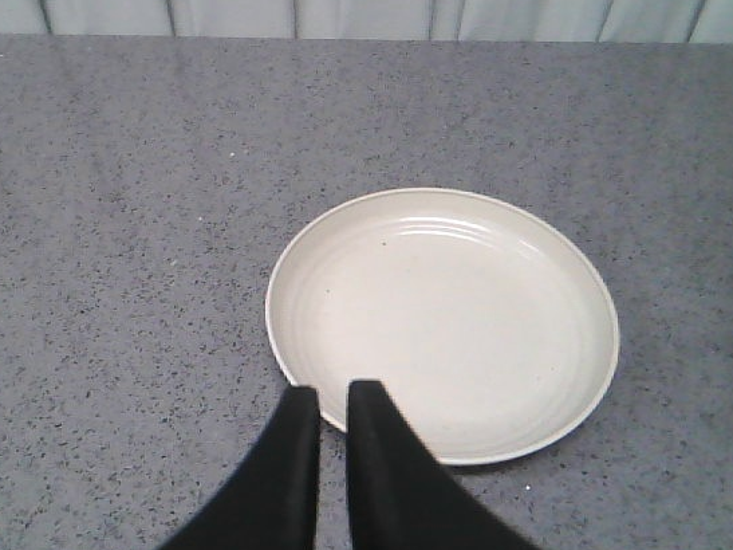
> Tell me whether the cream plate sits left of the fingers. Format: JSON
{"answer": false}
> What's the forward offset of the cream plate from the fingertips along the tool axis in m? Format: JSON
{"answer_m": 0.269}
